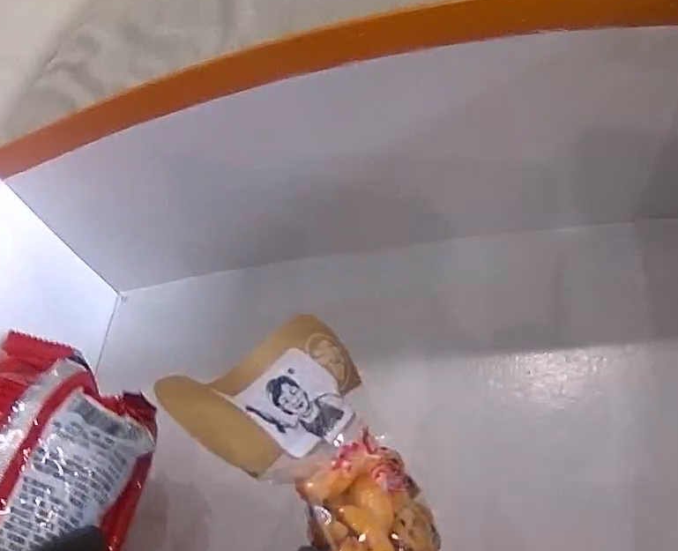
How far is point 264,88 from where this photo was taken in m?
0.23

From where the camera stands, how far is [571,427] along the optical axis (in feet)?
0.70

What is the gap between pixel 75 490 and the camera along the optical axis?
193mm

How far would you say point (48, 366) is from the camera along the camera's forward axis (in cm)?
22.3

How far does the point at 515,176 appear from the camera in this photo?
24.3 centimetres

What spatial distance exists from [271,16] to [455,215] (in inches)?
11.29

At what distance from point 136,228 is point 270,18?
24.9 centimetres

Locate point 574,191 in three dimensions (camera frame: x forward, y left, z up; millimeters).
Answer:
(244, -89, 35)

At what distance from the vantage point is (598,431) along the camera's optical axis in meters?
0.21

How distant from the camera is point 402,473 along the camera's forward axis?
131 millimetres

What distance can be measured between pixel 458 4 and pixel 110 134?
0.14 metres

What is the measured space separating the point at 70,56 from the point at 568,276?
1.791ft

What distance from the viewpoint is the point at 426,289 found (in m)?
0.27

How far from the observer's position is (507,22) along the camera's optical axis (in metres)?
0.19

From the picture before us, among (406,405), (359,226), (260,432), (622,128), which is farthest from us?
(359,226)

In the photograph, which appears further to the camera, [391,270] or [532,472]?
[391,270]

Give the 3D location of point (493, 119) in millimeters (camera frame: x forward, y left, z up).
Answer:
(223, -52, 56)

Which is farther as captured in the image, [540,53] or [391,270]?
[391,270]

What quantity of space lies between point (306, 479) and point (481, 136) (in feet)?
0.49

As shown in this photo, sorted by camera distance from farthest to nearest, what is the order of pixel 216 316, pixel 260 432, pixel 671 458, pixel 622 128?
pixel 216 316 → pixel 622 128 → pixel 671 458 → pixel 260 432

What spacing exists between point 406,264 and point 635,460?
126 mm

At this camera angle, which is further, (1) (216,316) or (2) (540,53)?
(1) (216,316)

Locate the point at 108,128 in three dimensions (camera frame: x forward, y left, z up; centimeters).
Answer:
(24.7, 9.1, 6.1)
